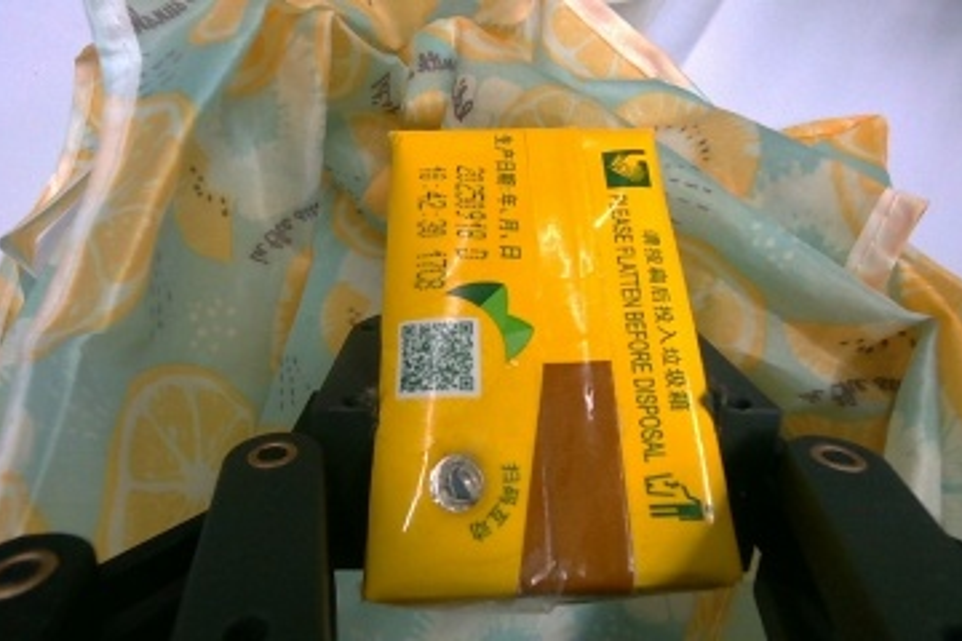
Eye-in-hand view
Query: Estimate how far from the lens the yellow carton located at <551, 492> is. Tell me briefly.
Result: Close to 6.9 centimeters.
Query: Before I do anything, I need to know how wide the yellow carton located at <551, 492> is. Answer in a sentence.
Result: My estimate is 4.2 centimeters.
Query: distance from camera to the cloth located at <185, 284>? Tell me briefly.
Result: Close to 12.0 centimeters.
